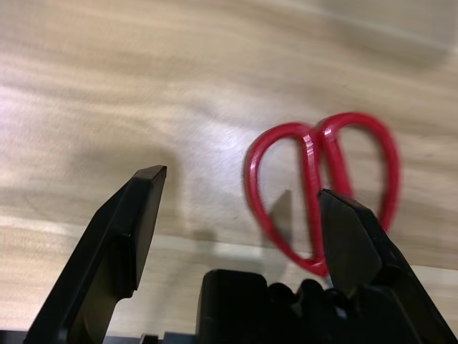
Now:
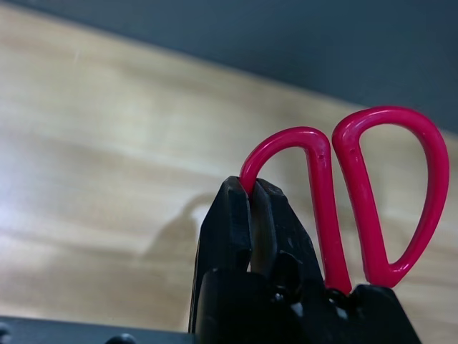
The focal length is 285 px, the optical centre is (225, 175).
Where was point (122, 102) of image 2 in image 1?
out of view
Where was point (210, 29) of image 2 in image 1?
out of view
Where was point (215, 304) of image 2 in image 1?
on the gripper
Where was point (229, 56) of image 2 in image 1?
out of view
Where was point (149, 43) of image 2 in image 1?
out of view
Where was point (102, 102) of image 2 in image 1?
out of view
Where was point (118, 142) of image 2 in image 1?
out of view
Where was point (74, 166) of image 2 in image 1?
out of view
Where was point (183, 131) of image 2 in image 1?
out of view
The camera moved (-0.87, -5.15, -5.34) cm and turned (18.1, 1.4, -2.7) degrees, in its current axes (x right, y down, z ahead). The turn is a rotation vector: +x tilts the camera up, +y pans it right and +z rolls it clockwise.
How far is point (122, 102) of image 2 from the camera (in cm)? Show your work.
Match in image 1: out of view, so can't triangulate
Estimated depth ≈ 22.7 cm
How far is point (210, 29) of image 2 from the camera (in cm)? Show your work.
Match in image 1: out of view, so can't triangulate
Estimated depth ≈ 20.8 cm
